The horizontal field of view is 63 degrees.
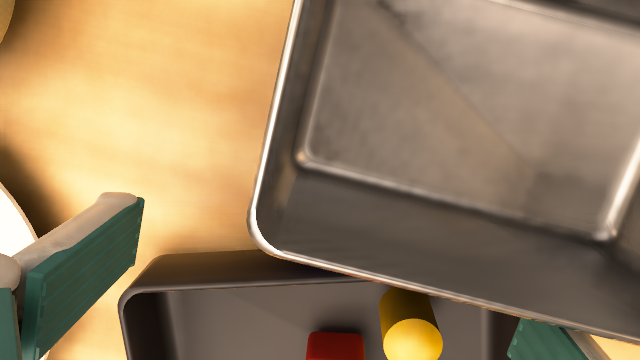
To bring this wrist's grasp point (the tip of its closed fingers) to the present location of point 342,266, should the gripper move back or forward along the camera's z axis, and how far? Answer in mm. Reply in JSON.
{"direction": "back", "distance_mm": 39}

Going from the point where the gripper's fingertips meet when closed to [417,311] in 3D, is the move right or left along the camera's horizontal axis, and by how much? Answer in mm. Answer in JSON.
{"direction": "right", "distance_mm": 33}

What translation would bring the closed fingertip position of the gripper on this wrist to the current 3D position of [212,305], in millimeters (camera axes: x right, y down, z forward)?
(-50, 21, 57)

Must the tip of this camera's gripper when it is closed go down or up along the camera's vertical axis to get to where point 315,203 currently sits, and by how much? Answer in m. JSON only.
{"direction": "up", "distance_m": 0.026}

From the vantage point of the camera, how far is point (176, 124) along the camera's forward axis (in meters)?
0.209

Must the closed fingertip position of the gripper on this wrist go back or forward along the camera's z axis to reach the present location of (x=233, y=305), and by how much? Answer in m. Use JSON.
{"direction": "forward", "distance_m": 0.057}

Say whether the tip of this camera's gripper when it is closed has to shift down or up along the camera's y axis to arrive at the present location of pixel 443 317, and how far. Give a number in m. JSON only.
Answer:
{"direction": "down", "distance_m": 0.025}

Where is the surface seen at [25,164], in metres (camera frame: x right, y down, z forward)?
(-0.123, -0.006, 0.217)

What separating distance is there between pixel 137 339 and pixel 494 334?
0.146 metres

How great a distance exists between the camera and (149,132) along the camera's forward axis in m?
0.211

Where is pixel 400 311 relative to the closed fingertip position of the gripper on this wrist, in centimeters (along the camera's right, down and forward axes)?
(2.7, 1.6, 2.9)

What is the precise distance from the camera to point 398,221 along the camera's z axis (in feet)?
0.570

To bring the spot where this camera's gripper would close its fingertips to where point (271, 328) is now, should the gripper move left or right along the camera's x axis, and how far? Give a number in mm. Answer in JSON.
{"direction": "left", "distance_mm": 25}

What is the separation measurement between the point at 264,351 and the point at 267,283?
0.193ft

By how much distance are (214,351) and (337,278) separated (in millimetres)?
82

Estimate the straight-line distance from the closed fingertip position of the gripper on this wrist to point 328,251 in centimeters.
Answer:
3.7

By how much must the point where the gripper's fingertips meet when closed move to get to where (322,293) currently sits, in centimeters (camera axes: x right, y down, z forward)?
(-0.2, 1.5, 5.3)

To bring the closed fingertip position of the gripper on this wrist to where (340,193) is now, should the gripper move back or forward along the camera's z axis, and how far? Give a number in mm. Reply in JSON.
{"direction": "forward", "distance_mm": 20}

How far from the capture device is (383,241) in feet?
0.499

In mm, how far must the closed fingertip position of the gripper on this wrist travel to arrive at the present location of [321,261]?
42
